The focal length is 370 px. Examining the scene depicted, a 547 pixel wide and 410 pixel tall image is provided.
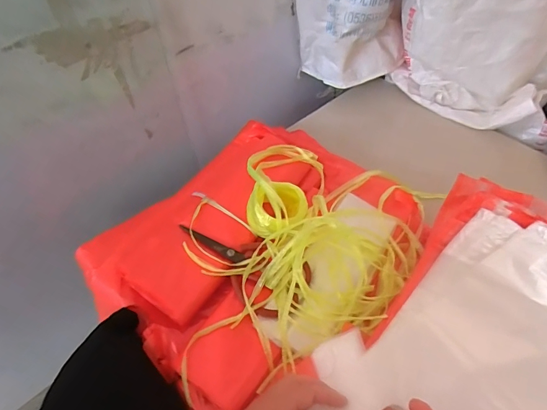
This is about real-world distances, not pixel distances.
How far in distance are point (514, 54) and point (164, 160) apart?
71.7cm

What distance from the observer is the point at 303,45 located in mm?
831

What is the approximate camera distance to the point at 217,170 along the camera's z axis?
68.9cm

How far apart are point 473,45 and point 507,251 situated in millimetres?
465

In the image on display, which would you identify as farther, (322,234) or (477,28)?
(477,28)

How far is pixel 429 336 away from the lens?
0.418m

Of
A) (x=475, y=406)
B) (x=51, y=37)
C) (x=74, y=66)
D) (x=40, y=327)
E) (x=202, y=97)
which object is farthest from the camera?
(x=40, y=327)

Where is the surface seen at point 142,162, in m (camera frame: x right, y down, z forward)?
(-0.240, -0.079, 0.685)

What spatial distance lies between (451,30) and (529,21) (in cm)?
14.5

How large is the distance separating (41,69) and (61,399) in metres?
0.412

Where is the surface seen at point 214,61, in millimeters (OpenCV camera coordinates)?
(-109, -265, 686)

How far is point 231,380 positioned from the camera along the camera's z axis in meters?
0.460

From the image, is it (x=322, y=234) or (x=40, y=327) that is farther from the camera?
(x=40, y=327)

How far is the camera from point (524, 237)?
1.485ft

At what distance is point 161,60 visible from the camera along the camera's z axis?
59.9 cm

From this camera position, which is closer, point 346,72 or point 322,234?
point 322,234

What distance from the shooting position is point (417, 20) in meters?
0.724

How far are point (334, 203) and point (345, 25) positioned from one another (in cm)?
38.0

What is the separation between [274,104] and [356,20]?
24.5 centimetres

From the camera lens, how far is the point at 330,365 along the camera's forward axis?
0.423m

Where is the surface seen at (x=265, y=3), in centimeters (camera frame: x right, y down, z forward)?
(-1.6, -38.6, 71.0)

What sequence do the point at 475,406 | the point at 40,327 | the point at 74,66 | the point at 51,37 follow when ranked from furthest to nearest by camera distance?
1. the point at 40,327
2. the point at 74,66
3. the point at 51,37
4. the point at 475,406

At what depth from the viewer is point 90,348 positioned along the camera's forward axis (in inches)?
18.31
